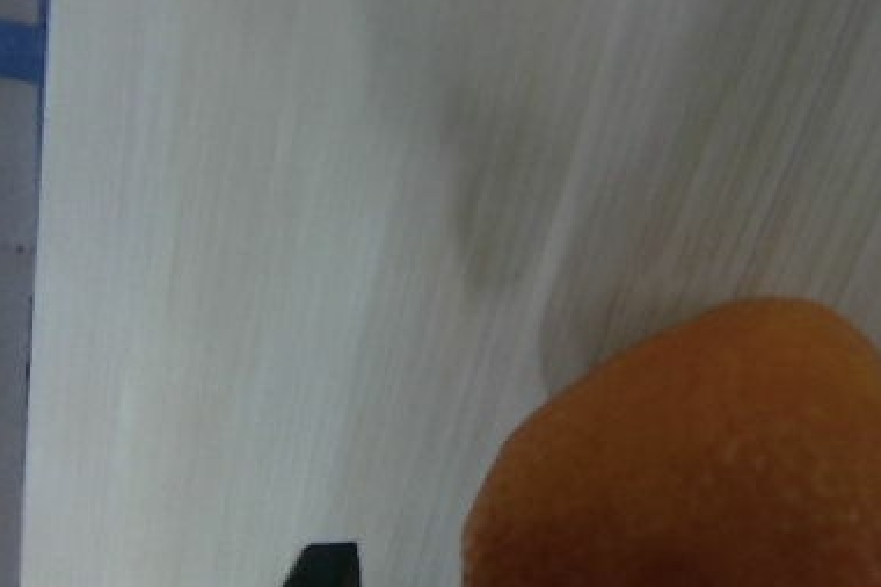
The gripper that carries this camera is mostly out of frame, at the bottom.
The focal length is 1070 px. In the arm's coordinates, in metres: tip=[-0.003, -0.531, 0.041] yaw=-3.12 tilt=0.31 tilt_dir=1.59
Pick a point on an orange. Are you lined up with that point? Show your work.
Orange: at (740, 530)
Spot straight below the gripper: (665, 433)
Offset right in the picture ≈ 0.007 m
Offset up in the picture ≈ 0.024 m, after correcting for the viewing angle (in raw pixels, the point is below the landing spot)
Picture right, in the arm's axes = (cos(yaw), sin(yaw)) = (cos(-3.12), sin(-3.12)) = (-1.000, -0.022)
Picture up, in the arm's axes = (-sin(yaw), cos(yaw)) = (0.022, -1.000)
Move = offset right × picture right + offset up × picture up = 0.007 × (-1.000, -0.022) + 0.024 × (0.022, -1.000) = (-0.006, -0.024) m
New position = tip + move = (-0.003, -0.531) + (-0.006, -0.024) = (-0.009, -0.555) m
Distance to move = √((-0.006)² + (-0.024)²) = 0.025 m
Lined up (within 0.02 m)? 0.025 ≥ 0.02, so no
